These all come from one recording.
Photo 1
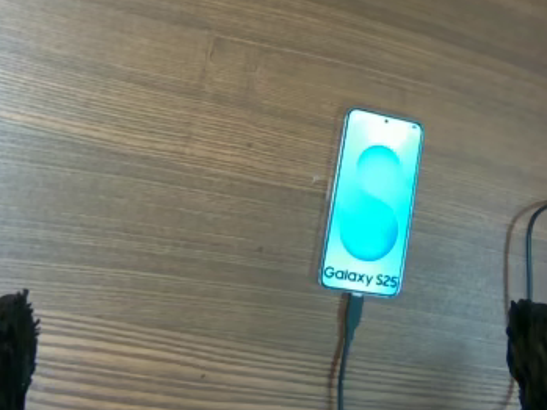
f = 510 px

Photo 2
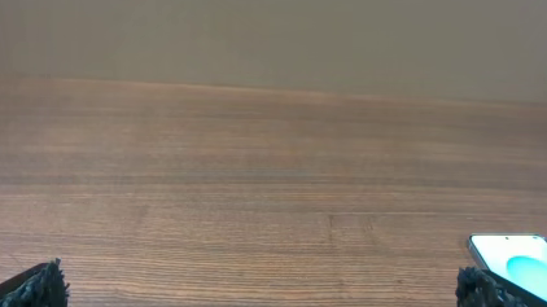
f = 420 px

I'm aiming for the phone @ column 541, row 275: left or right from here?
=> Right
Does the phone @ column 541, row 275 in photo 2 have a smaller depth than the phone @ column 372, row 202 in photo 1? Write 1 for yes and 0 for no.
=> 1
